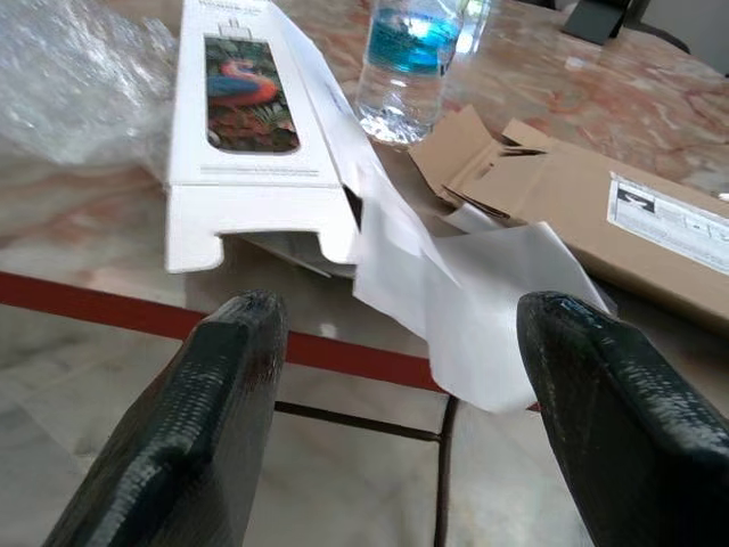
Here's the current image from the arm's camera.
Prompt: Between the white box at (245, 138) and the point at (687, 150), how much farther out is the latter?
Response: Approximately 20.4 cm.

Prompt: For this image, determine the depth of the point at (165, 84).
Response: Looks like 23.8 cm.

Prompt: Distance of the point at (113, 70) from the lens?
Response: Looks like 22.1 cm.

